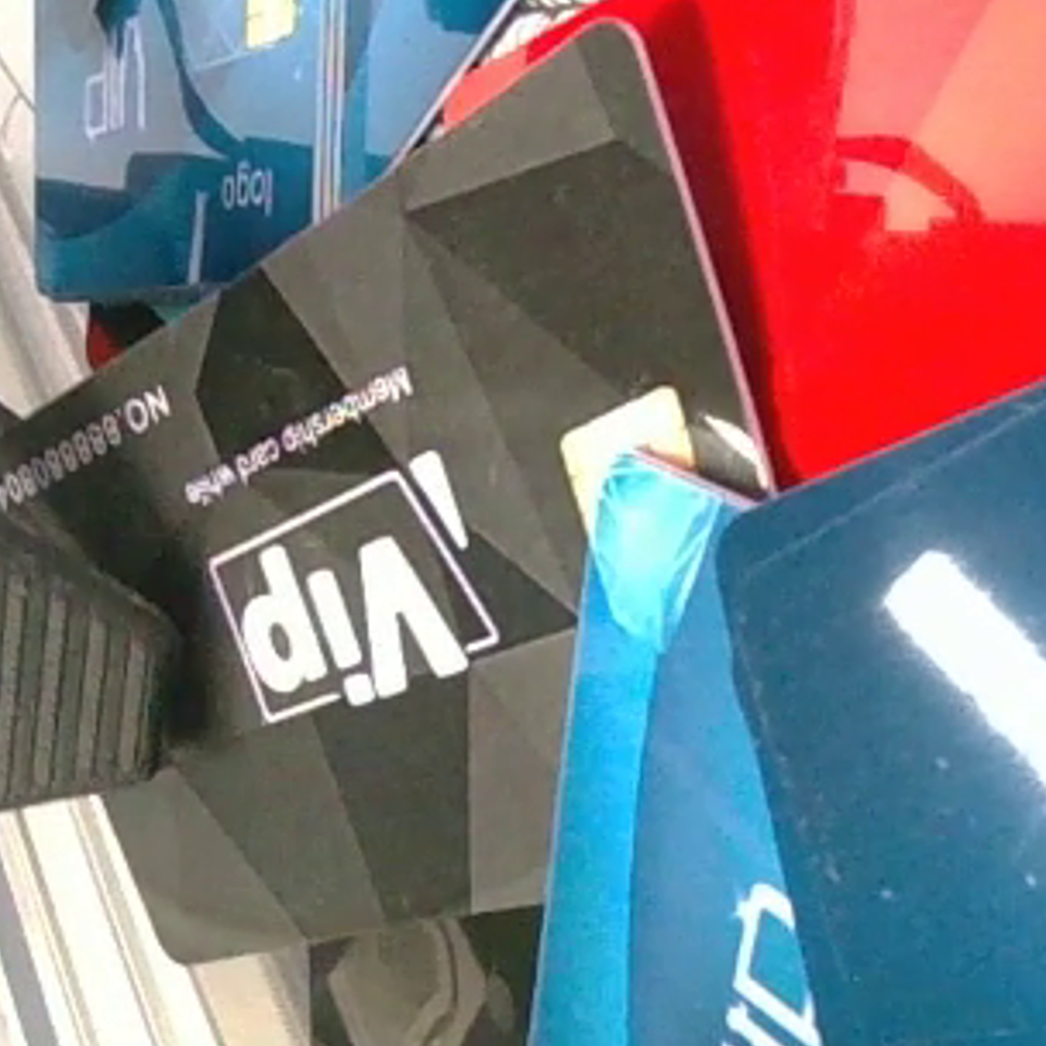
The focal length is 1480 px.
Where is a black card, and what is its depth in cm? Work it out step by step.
Location: (332, 455)
Endpoints: (303, 237), (542, 882)
Apparent size = √((542 - 303)² + (882 - 237)²) = 688 px
Physical size ≈ 5.2 cm
Depth = focal length · physical size / apparent size = 1480 · 5.2 / 688 = 11.2 cm
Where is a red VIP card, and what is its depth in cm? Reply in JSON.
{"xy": [1002, 49], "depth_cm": 7.4}
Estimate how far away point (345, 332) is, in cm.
11.1
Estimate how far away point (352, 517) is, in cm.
11.6
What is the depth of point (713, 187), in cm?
9.2
